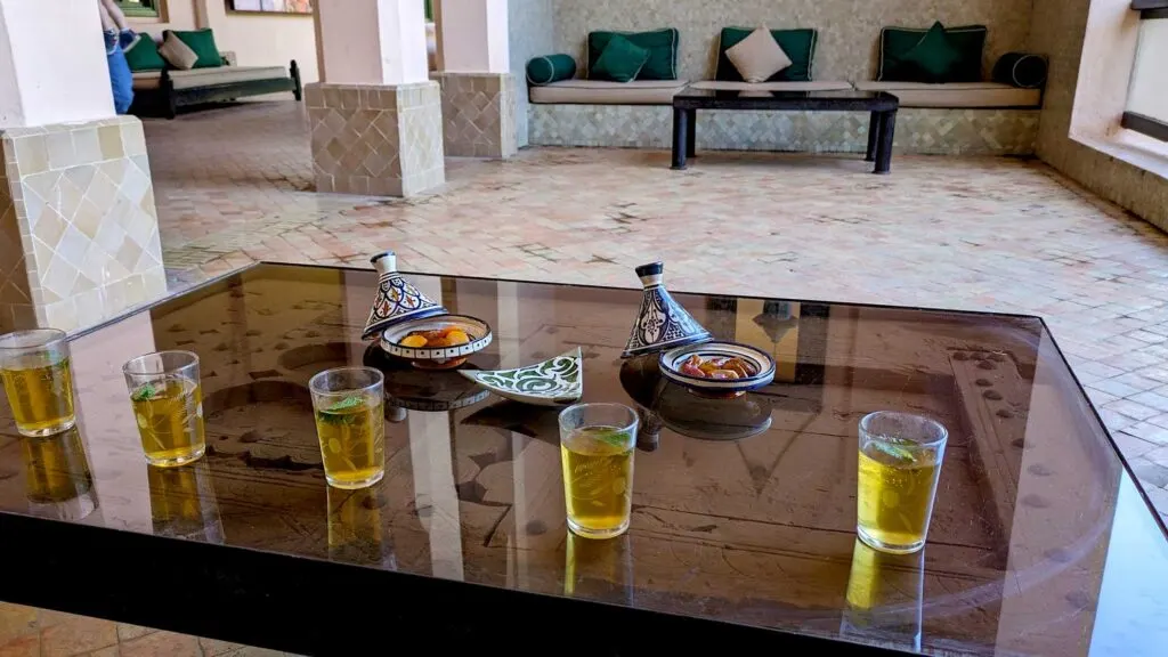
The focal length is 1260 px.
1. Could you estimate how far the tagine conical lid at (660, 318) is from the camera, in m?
1.381 m
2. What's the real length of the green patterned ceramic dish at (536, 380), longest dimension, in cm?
13.0 cm
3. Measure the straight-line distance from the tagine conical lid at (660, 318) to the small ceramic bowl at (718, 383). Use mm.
127 mm
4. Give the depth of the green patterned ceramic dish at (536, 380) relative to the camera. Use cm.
132.3 cm
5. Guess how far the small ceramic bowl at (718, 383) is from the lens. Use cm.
128.7 cm
